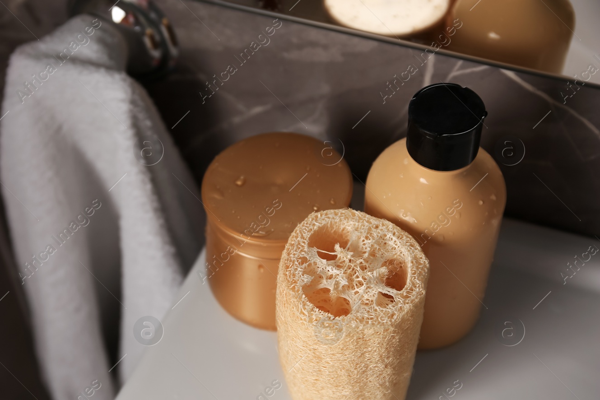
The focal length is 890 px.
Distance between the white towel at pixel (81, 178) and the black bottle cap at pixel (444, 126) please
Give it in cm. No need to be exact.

27cm.

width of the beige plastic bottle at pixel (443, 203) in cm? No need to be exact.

7cm.

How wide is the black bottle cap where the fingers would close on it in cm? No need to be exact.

4cm.

